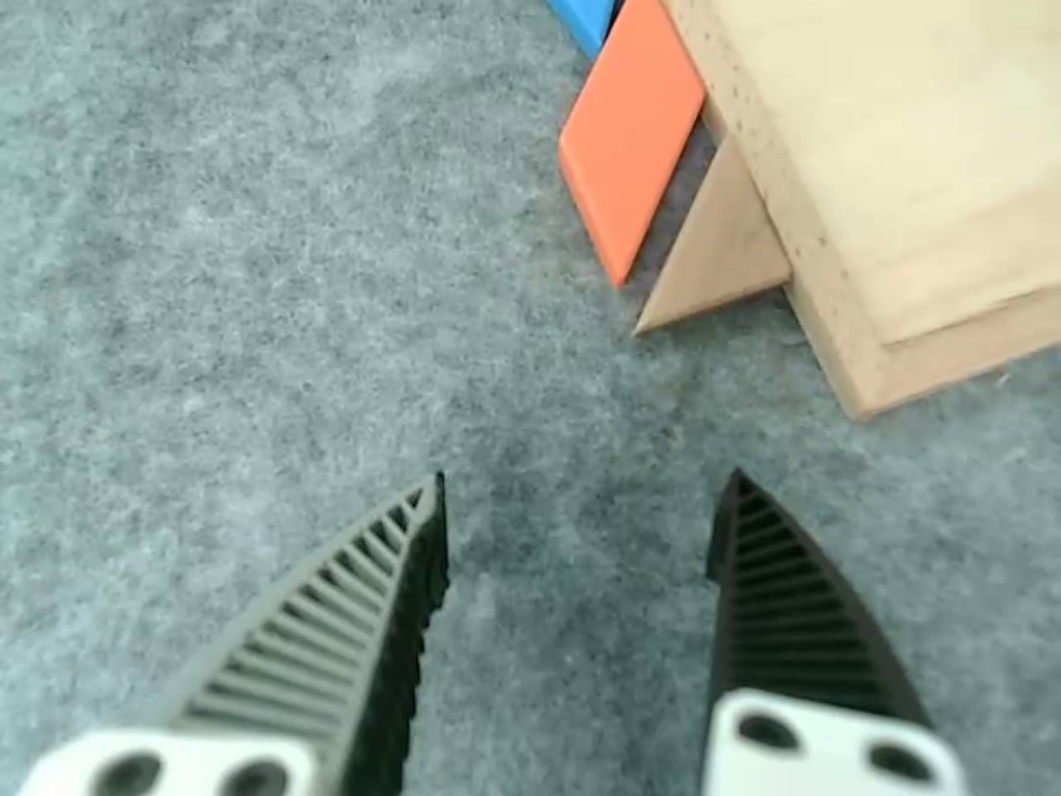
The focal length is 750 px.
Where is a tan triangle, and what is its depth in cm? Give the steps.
Location: (715, 249)
Edges: (680, 233), (786, 282)
Span in the image = √((786 - 680)² + (282 - 233)²) = 117 px
True span ≈ 2.2 cm
Depth = focal length · true span / span in the image = 750 · 2.2 / 117 = 14.1 cm
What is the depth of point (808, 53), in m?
0.149
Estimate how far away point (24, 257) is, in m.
0.146
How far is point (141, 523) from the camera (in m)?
0.133
